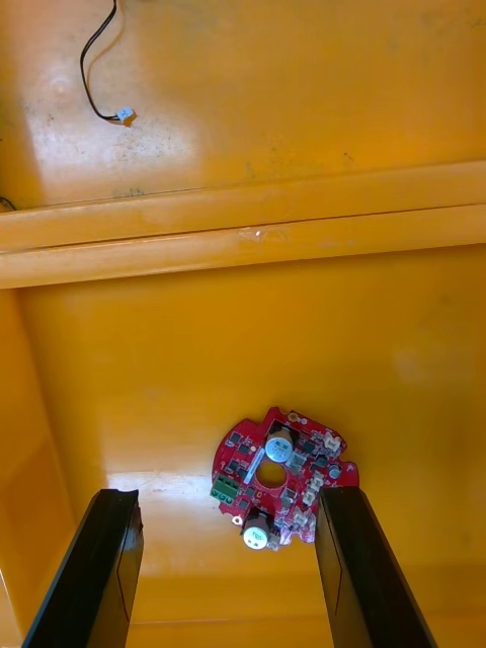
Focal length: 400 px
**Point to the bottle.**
not in the image

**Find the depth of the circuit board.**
approx. 0.252 meters

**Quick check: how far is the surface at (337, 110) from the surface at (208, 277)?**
approx. 0.111 meters

